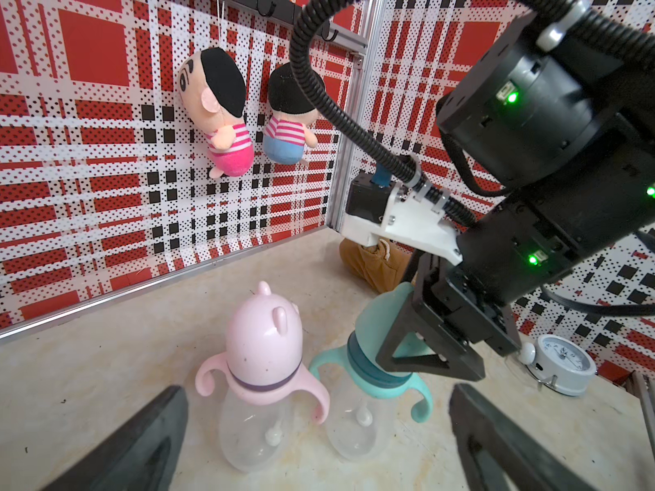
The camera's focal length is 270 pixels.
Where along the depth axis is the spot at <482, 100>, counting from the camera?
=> 14.0 cm.
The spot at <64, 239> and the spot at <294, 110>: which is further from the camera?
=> The spot at <294, 110>.
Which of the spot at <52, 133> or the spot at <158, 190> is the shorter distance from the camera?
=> The spot at <52, 133>.
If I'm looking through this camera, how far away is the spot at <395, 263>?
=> 54.1 cm.
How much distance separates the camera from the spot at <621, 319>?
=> 53.0 cm.
